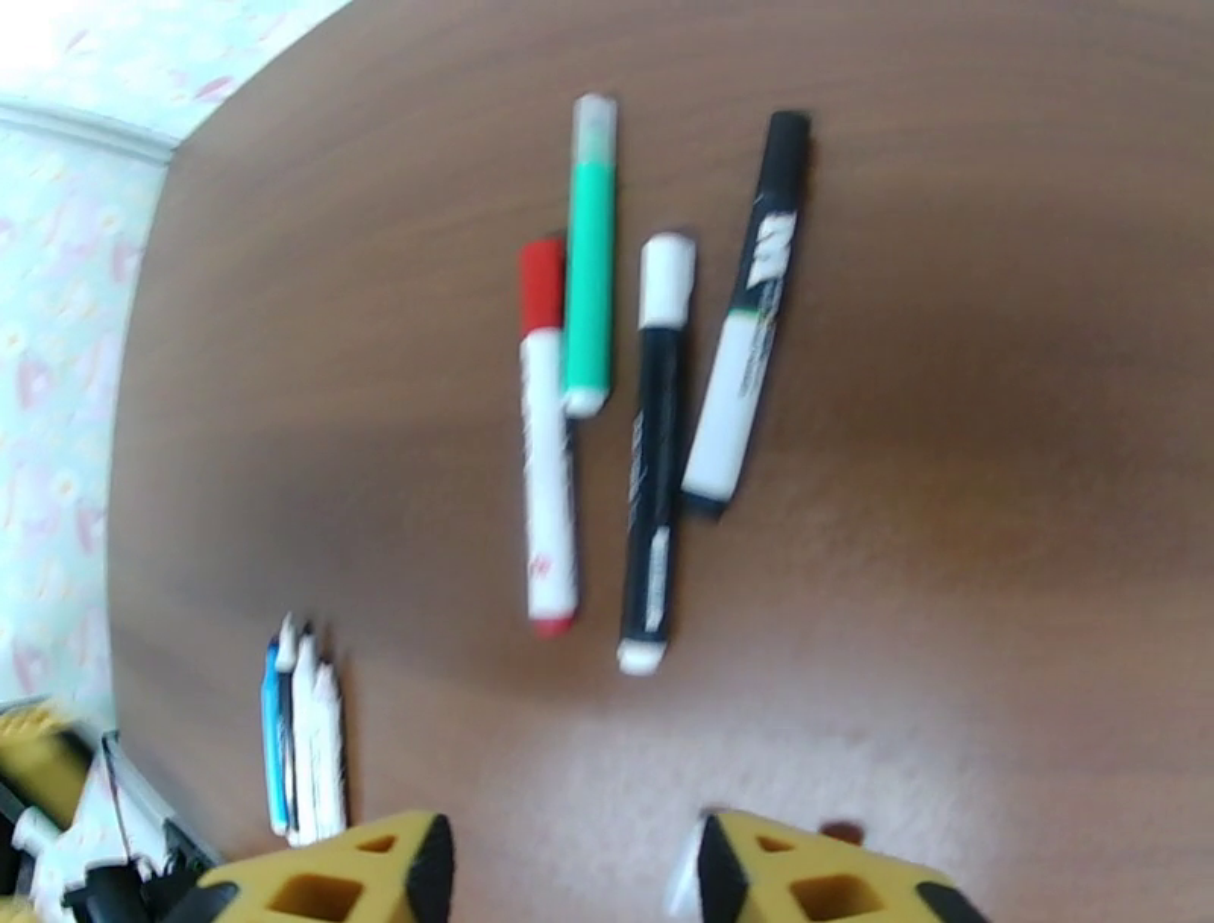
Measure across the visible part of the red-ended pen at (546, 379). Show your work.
Real size ≈ 14.7 cm
Edges: (543, 240), (553, 635)
Size in pixels = √((553 − 543)² + (635 − 240)²) = 395 px
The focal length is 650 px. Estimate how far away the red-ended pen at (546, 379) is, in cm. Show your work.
Distance from the camera = focal length × real size ÷ size in pixels = 650 × 14.7 ÷ 395 = 24.2 cm
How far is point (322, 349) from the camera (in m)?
0.318
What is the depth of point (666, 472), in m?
0.205
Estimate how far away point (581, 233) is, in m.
0.221
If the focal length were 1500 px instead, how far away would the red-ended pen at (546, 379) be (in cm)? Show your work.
Distance from the camera = focal length × real size ÷ size in pixels = 1500 × 14.7 ÷ 395 = 55.8 cm
